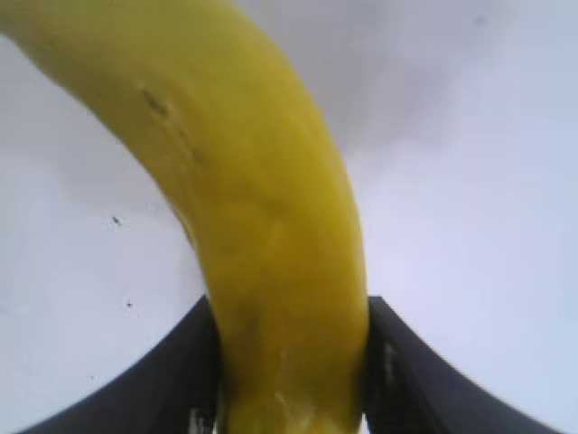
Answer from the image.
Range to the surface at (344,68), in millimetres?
152 mm.
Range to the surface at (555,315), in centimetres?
18.8 cm.
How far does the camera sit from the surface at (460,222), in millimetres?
173 mm.
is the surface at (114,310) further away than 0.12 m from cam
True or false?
True.
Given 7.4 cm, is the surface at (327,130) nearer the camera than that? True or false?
False.
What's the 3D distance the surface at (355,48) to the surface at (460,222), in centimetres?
7.4 cm.
